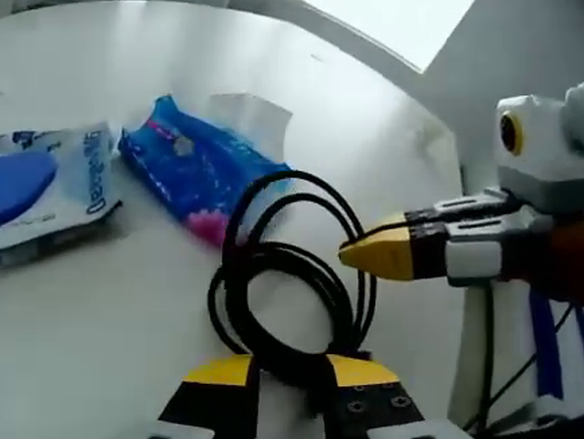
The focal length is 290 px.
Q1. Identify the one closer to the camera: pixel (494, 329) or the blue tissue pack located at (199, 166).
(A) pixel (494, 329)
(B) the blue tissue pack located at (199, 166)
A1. B

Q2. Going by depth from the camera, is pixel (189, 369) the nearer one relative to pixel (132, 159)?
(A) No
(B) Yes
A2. B

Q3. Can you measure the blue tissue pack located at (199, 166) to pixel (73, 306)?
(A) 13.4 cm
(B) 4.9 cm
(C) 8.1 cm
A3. A

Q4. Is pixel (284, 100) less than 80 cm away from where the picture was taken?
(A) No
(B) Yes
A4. B

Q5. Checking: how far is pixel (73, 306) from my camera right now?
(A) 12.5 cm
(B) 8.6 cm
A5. A

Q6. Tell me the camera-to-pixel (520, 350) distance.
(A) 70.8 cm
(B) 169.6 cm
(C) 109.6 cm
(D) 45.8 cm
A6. C

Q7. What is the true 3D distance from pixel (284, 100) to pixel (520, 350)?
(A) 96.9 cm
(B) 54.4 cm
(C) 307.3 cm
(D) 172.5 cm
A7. D

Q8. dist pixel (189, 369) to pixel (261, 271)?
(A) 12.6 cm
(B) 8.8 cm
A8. B

